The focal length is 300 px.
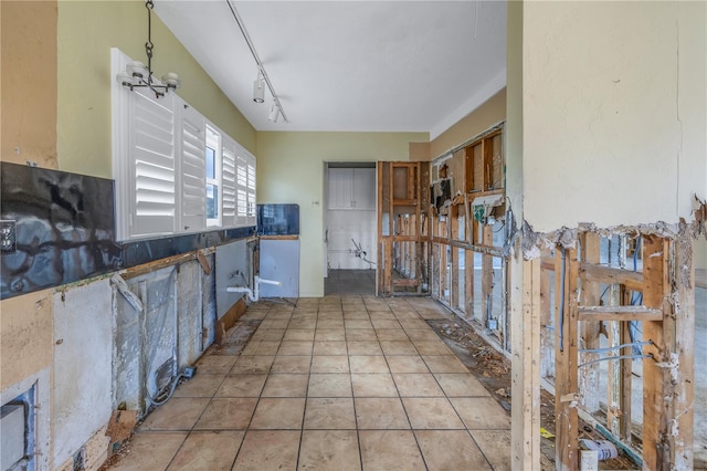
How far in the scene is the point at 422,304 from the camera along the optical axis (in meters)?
4.68

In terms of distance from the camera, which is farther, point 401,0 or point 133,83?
point 401,0

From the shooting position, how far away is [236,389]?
2359mm

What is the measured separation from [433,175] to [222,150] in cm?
322

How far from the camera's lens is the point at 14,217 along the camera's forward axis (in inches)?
46.3

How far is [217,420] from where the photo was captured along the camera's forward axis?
200cm

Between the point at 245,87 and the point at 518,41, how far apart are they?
9.71 ft

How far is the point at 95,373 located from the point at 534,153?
7.87 feet

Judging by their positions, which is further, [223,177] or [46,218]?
[223,177]

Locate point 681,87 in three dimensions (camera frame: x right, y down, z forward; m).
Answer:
(1.47, -0.66, 1.35)

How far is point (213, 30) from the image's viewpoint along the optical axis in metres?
2.36

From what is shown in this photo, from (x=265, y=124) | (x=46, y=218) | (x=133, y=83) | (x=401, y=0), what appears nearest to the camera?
(x=46, y=218)

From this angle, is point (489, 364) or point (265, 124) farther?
point (265, 124)

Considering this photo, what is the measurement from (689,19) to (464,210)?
262 centimetres

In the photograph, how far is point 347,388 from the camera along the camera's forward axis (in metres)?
2.38

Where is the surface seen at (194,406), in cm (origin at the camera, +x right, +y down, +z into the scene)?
(-113, 122, 215)

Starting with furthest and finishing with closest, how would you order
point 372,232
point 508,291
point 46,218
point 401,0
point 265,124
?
point 372,232
point 265,124
point 508,291
point 401,0
point 46,218

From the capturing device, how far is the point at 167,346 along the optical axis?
90.4 inches

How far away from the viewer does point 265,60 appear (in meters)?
2.79

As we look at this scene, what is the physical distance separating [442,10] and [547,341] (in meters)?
2.71

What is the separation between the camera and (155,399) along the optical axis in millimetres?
2109

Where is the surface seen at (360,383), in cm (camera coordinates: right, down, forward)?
(6, 121, 246)

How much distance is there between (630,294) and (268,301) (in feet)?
14.3
